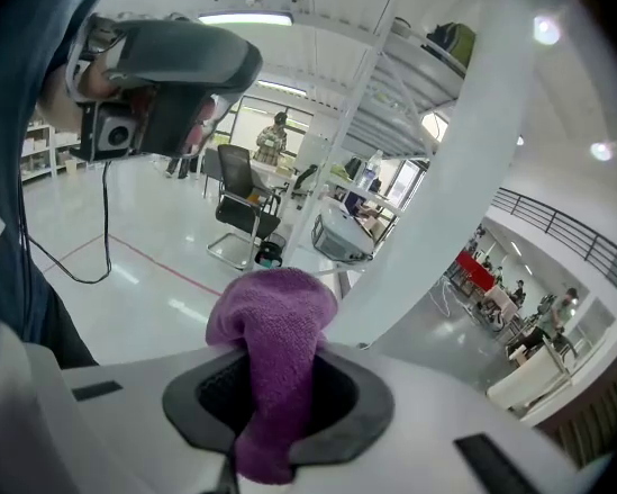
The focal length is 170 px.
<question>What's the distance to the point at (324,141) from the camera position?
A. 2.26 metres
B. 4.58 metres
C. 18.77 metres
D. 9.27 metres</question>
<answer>B.</answer>
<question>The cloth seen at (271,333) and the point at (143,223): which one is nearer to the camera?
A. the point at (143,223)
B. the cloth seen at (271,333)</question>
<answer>B.</answer>
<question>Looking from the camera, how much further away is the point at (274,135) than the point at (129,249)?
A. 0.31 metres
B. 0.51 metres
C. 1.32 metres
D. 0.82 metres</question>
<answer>C.</answer>
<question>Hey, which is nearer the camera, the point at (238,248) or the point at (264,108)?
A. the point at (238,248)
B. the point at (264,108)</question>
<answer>A.</answer>
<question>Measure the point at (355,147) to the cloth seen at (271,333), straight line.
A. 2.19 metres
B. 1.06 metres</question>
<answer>A.</answer>
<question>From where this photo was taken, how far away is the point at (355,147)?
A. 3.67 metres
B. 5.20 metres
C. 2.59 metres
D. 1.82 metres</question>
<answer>D.</answer>
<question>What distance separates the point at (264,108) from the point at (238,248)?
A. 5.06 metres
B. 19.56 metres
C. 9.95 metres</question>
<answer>A.</answer>
